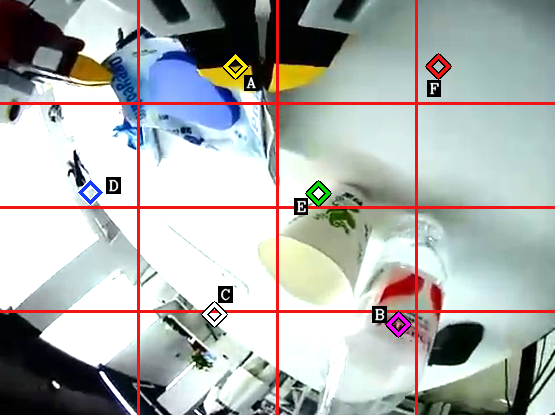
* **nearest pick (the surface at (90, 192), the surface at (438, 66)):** the surface at (438, 66)
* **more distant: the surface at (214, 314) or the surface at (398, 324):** the surface at (214, 314)
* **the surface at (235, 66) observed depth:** 81 millimeters
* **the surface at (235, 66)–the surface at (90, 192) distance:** 1826 millimeters
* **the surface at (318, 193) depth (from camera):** 218 millimeters
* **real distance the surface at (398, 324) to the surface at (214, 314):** 852 millimeters
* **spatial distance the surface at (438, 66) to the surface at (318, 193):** 150 millimeters
